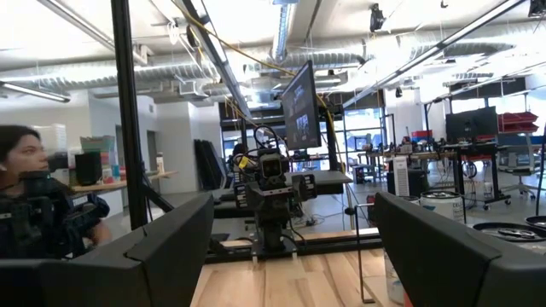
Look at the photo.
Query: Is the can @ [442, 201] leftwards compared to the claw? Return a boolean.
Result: False
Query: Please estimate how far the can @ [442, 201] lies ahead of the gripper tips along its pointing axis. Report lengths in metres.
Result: Something like 0.272 metres.
